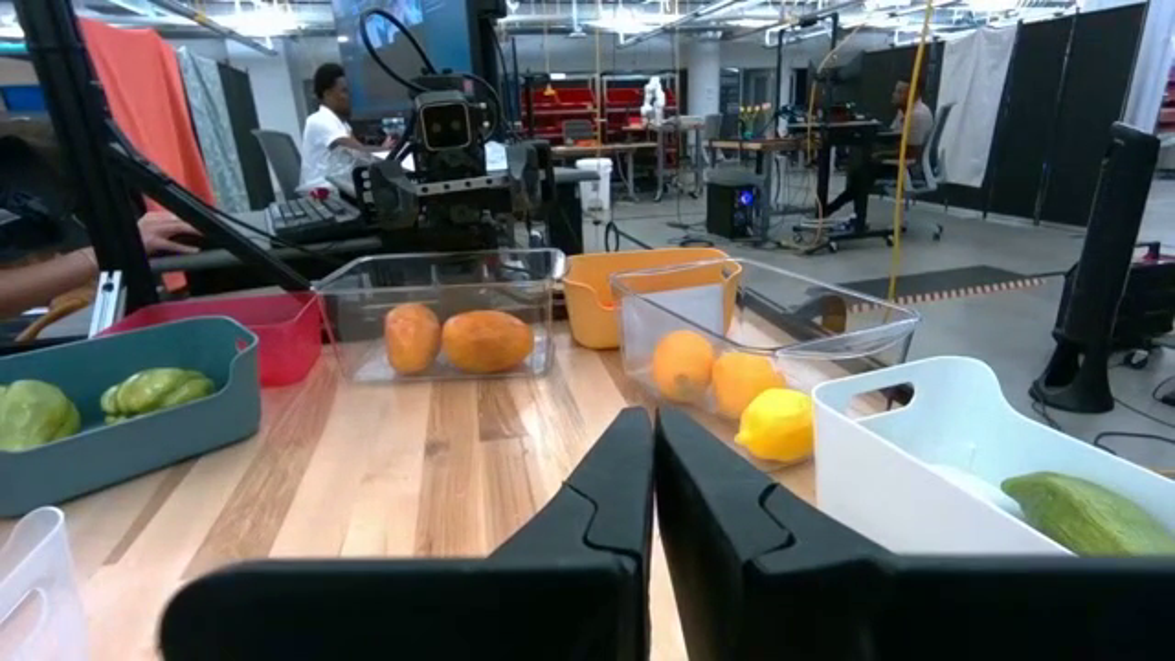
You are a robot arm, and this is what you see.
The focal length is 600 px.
With image x growing to the right, if the target is the fruit seen at column 410, row 322 and the gripper is at the lemon seen at column 773, row 437, is the error (target x minus gripper x) negative or positive?
Answer:
negative
From which side should air be blown at the fruit seen at column 410, row 322 to move it away from the photo's middle, right or left?
Answer:
right
Is the lemon seen at column 773, row 437 closer to the image's right edge than to its left edge?
Answer:
yes
